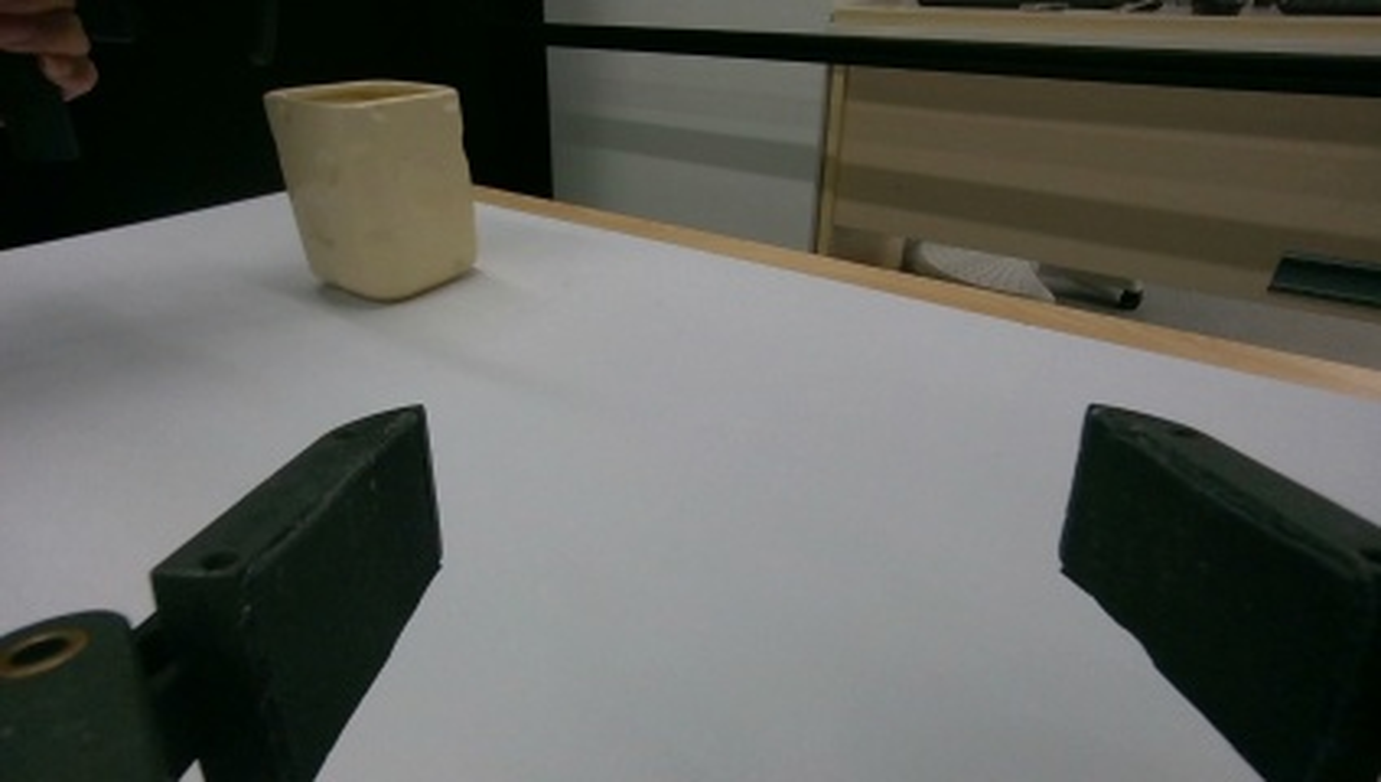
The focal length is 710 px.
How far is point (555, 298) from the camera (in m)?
0.420
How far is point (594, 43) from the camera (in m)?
1.304
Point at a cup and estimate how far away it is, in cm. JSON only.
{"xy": [372, 187], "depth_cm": 37.2}
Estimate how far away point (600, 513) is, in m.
0.249
